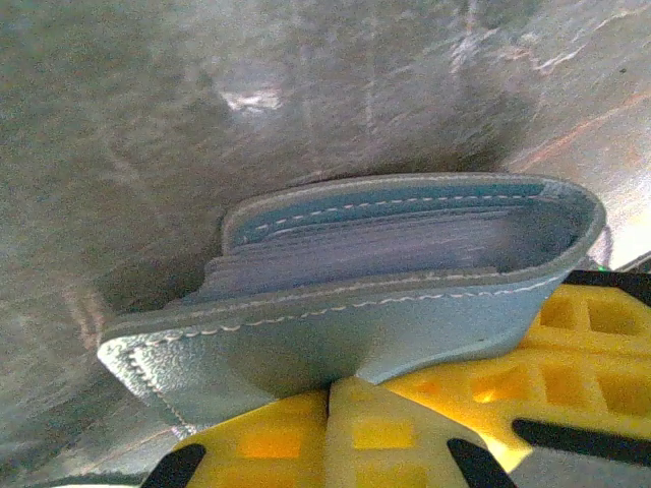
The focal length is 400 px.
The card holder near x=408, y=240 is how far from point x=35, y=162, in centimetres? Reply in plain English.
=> Going straight from point x=35, y=162 to the card holder near x=408, y=240 covers 5.5 centimetres.
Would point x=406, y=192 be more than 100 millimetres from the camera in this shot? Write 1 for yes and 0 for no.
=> 0
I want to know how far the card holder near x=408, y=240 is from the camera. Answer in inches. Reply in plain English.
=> The distance from the camera to the card holder near x=408, y=240 is 2.8 inches.
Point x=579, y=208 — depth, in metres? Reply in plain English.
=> The camera sees point x=579, y=208 at a depth of 0.074 metres.
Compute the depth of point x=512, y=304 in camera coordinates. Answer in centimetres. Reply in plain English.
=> The range from the camera to point x=512, y=304 is 7.3 centimetres.
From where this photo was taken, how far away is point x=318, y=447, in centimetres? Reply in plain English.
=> Point x=318, y=447 lies at roughly 6.2 centimetres from the camera.
